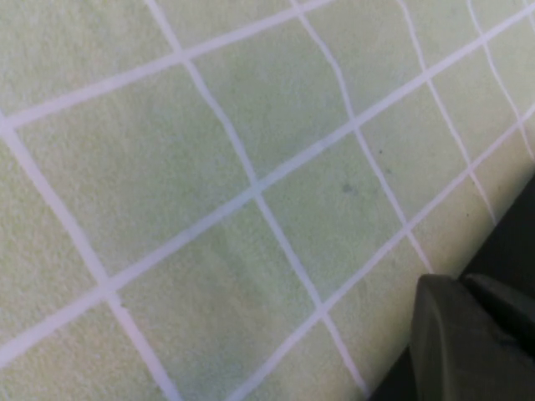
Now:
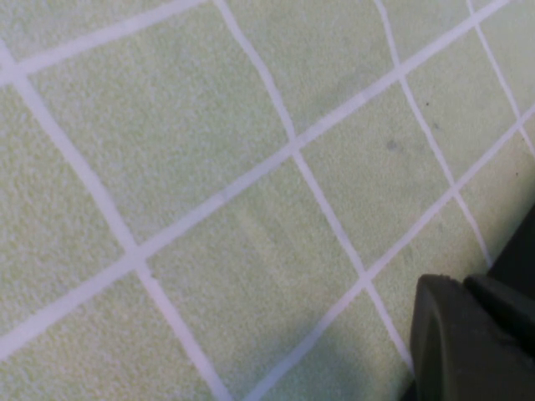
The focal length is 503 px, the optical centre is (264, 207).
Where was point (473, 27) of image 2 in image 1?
[425, 82]
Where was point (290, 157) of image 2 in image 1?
[252, 199]
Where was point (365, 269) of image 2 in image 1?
[322, 301]
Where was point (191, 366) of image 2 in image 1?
[157, 388]
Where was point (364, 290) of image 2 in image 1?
[320, 320]
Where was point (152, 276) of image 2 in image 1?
[122, 305]
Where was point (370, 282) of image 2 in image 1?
[326, 313]
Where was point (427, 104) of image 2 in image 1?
[380, 151]
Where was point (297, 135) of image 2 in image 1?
[258, 180]
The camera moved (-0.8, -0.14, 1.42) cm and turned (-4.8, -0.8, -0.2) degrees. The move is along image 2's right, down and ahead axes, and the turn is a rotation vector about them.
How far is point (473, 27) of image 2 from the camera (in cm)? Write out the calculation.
Match in image 1: (425, 82)
Lens distortion: small
Corrected for the turn = (425, 82) rotated by (4.8, 0.8, 0.2) degrees = (437, 36)
Parallax in x = 437 - 473 = -36 px
Pixels from centre = 437 - 264 = 173 px
Depth = (focal length · move right - pixels from centre · move ahead) / parallax = (503 · (-0.8) - 173 · 1.42) / (-36) = (-402.4 - 245.66) / (-36) = -648.06 / (-36) = 18.0 cm
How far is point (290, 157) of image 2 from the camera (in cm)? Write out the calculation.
Match in image 1: (252, 199)
Lens distortion: small
Corrected for the turn = (252, 199) rotated by (4.8, 0.8, 0.2) degrees = (259, 157)
Parallax in x = 259 - 290 = -31 px
Pixels from centre = 259 - 264 = -5 px
Depth = (focal length · move right - pixels from centre · move ahead) / parallax = (503 · (-0.8) - (-5) · 1.42) / (-31) = (-402.4 - (-7.1)) / (-31) = -395.3 / (-31) = 12.8 cm
